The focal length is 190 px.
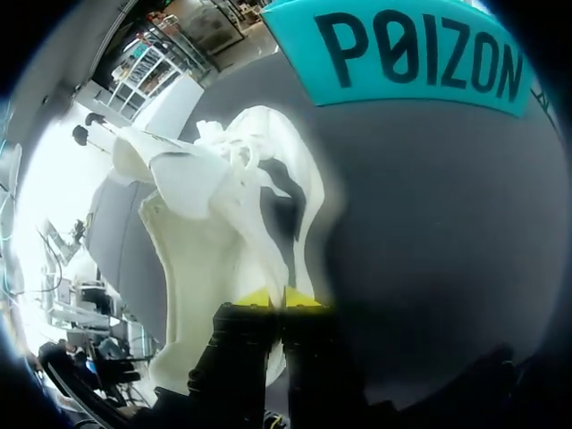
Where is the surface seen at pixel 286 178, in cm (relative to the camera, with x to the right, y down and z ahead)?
(0.6, -4.0, 19.5)

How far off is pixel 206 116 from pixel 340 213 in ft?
1.279

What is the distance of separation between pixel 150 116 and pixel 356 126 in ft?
1.562

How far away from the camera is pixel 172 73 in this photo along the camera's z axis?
220.4 centimetres

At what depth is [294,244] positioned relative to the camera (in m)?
0.181

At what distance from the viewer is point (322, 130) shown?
216 mm

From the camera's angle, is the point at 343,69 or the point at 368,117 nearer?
the point at 343,69

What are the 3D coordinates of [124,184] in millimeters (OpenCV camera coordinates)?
(-603, -126, 542)

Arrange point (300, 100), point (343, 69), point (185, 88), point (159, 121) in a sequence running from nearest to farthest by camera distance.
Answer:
point (343, 69)
point (300, 100)
point (159, 121)
point (185, 88)

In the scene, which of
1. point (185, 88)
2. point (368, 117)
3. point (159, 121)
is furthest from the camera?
point (185, 88)

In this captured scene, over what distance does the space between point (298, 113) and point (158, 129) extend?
349 mm

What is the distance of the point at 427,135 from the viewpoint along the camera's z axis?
15.0 cm

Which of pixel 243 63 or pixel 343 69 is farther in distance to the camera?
pixel 243 63

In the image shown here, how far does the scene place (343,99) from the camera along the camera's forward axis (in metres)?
0.210

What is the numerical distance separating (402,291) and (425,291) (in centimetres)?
2.3

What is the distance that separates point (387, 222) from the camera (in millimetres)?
152

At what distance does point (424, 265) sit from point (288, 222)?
14.0cm

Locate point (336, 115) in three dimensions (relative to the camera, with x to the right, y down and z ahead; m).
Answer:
(0.073, -0.132, 0.213)

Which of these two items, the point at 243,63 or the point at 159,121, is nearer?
the point at 159,121

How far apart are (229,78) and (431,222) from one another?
22.52 inches

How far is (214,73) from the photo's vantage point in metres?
2.530

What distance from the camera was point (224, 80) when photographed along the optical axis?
0.428 meters

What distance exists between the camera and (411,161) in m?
0.154
